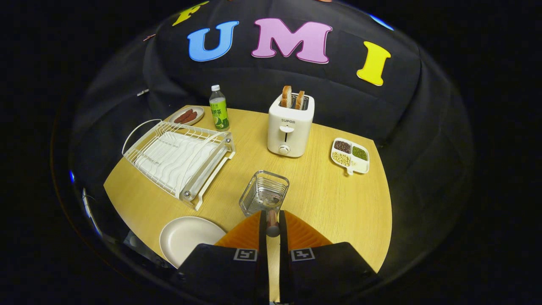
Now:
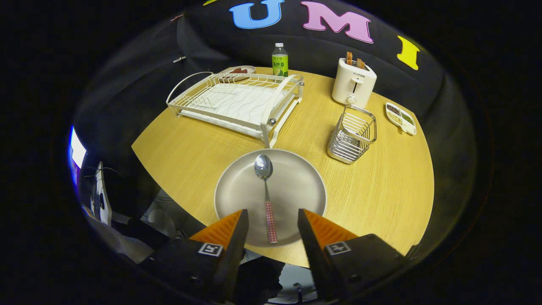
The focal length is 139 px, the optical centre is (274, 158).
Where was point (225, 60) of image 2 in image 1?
[183, 95]
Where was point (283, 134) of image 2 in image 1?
[209, 195]
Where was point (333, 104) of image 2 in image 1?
[267, 155]
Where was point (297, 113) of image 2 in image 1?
[227, 171]
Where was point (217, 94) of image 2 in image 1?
[164, 146]
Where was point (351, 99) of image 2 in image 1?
[283, 150]
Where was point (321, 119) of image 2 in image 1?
[247, 176]
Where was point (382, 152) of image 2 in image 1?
[313, 207]
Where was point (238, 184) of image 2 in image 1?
[174, 238]
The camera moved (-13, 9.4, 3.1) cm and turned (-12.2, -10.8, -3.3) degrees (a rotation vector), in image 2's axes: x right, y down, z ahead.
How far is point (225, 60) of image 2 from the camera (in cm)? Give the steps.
In image 1: (183, 95)
Lens distortion: too large to triangulate
Depth by eye ≈ 65.8 cm
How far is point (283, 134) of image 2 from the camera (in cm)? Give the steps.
In image 1: (209, 195)
Lens distortion: too large to triangulate
Depth by eye ≈ 32.8 cm
